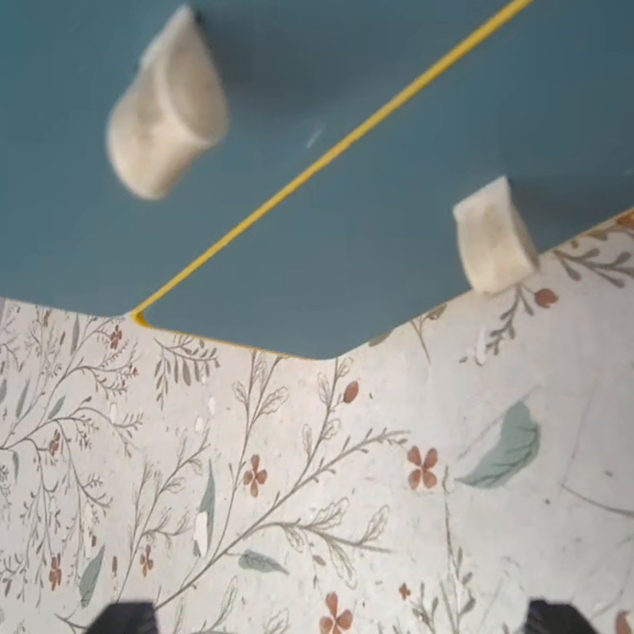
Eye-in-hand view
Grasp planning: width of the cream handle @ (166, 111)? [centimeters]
I'd put it at 1.9 centimeters.
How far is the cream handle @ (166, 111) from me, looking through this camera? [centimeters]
About 8.0 centimeters.
